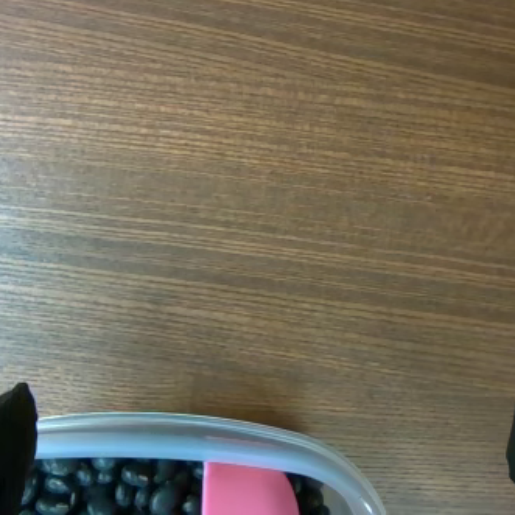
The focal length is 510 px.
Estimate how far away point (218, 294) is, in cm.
24.1
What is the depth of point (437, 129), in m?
0.254
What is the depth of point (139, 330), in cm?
23.8
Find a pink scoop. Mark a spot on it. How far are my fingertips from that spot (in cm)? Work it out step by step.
Where the fingertips would meet: at (280, 419), depth ≈ 9.5 cm
Pink scoop: at (246, 490), depth ≈ 17.2 cm
Ahead = object depth - fingertip depth = 17.2 - 9.5 = 7.7 cm
Right of the fingertips ≈ -1.2 cm
Down from the fingertips ≈ 5.3 cm
Total distance = sqrt(ahead^2 + right^2 + down^2) = sqrt(7.7^2 + (-1.2)^2 + 5.3^2) = 9.4 cm
